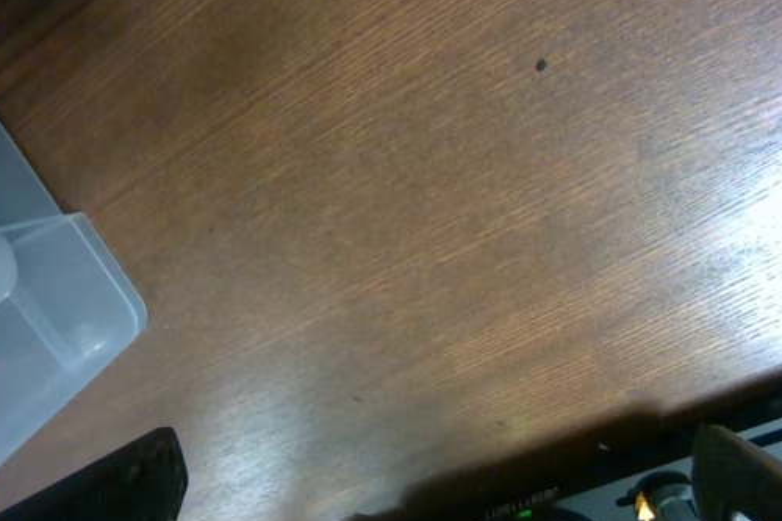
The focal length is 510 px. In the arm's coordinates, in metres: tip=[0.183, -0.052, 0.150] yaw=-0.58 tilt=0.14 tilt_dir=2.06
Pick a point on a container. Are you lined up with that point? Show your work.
Container: pixel (44, 318)
Going straight down, the gripper lands at: (470, 225)
Error right in the picture ≈ -0.248 m
Error up in the picture ≈ -0.065 m
Picture right, in the arm's axes = (cos(yaw), sin(yaw)) = (cos(-0.58), sin(-0.58)) = (0.836, -0.548)
Picture up, in the arm's axes = (-sin(yaw), cos(yaw)) = (0.548, 0.836)
Move = error right × picture right + error up × picture up = -0.248 × (0.836, -0.548) + (-0.065) × (0.548, 0.836) = (-0.243, 0.082) m
Goal = tip + move = (0.183, -0.052) + (-0.243, 0.082) = (-0.060, 0.030) m
Length of the move = √((-0.243)² + 0.082²) = 0.256 m
Lined up (within 0.02 m)? 0.256 ≥ 0.02, so no
